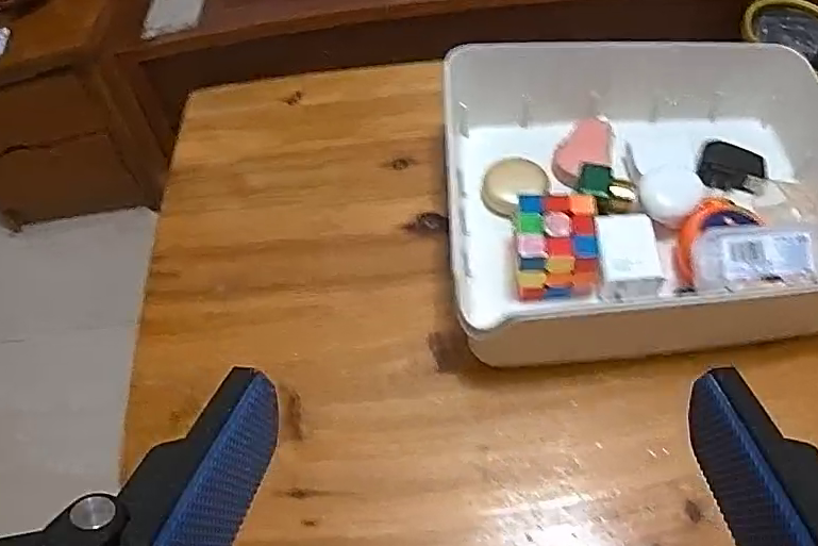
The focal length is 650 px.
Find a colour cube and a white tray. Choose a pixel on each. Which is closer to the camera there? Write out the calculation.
Colour cube: pixel (555, 226), depth ≈ 43.6 cm
White tray: pixel (667, 96), depth ≈ 55.3 cm
Comparison: 43.6 < 55.3
Closer: colour cube
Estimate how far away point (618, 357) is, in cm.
42.5
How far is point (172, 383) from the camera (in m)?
0.42
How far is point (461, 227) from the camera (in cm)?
42.7
